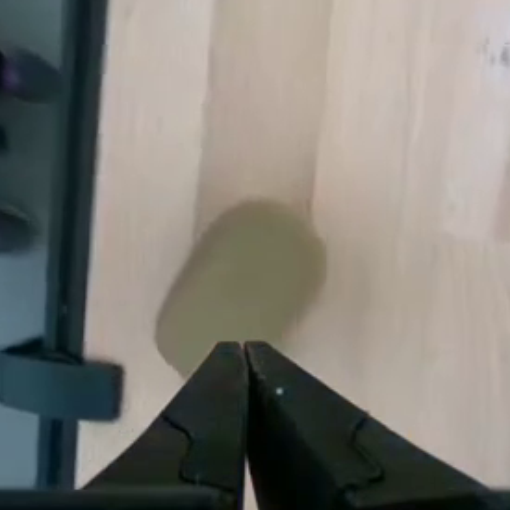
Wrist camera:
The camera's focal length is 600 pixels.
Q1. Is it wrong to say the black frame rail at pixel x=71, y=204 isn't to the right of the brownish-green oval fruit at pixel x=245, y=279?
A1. No.

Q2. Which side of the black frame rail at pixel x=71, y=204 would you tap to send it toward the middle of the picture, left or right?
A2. Left.

